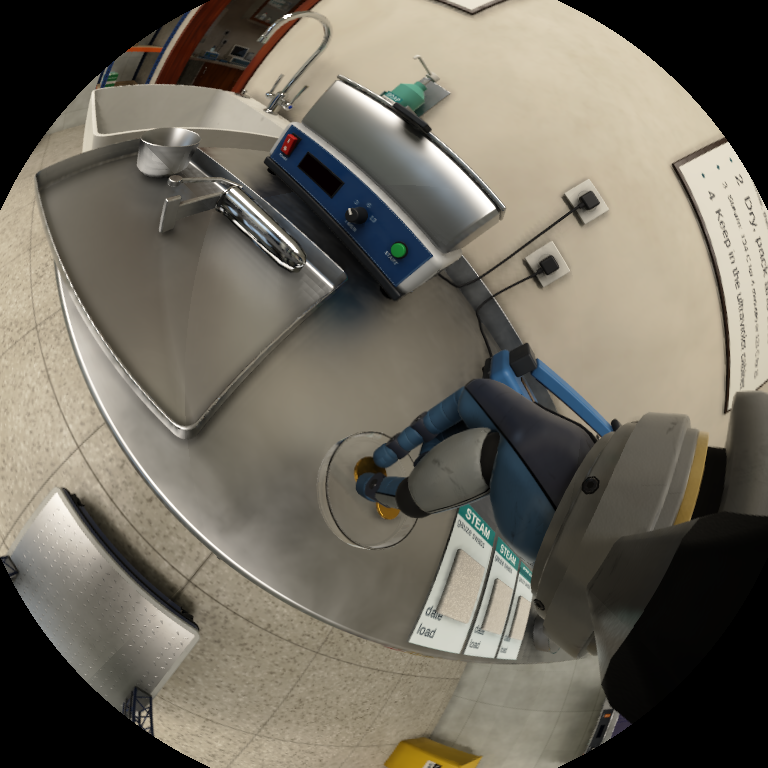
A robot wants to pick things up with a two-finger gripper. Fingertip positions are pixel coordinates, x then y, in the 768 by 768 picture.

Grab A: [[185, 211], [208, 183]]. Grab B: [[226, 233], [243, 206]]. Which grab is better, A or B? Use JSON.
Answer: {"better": "B", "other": "off_balance"}

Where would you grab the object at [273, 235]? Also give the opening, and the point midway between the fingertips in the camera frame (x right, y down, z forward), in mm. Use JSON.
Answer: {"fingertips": [[147, 222], [187, 232]], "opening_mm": 41, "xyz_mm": [-173, -125, 122]}

